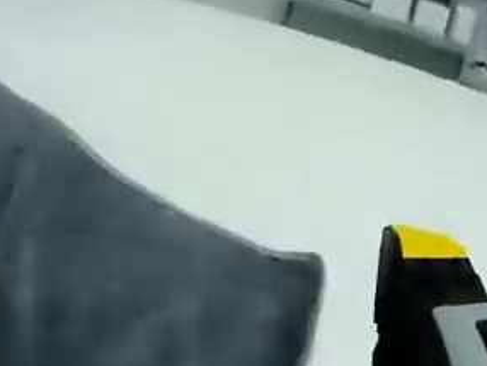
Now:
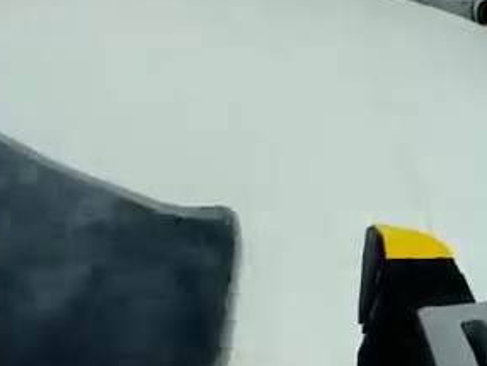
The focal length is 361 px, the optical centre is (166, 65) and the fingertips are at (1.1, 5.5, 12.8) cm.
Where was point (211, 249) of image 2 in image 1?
[300, 287]
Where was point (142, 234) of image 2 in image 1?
[241, 269]
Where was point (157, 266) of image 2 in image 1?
[252, 297]
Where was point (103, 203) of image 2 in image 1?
[208, 241]
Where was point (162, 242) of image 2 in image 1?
[258, 278]
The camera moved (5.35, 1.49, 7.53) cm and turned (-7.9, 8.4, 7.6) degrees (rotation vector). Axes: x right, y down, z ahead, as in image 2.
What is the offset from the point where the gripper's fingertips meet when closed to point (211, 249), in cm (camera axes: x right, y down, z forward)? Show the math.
Match in image 1: (300, 287)
Lens distortion: too large to triangulate
Depth by eye ≈ 17.7 cm
Right of the camera ≈ 2.5 cm
Down from the camera ≈ 10.0 cm
From the fingertips = (right, down, depth) - fingertips = (2.5, 10.0, 17.7) - (1.1, 5.5, 12.8) = (1.4, 4.5, 4.9) cm
Between the fingers? no
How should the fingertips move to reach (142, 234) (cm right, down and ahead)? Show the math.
Match in image 1: (241, 269)
Lens distortion: too large to triangulate
Depth by eye ≈ 18.4 cm
Right of the camera ≈ -1.3 cm
Down from the camera ≈ 9.3 cm
From the fingertips = (right, down, depth) - fingertips = (-1.3, 9.3, 18.4) - (1.1, 5.5, 12.8) = (-2.4, 3.8, 5.6) cm
Between the fingers? no
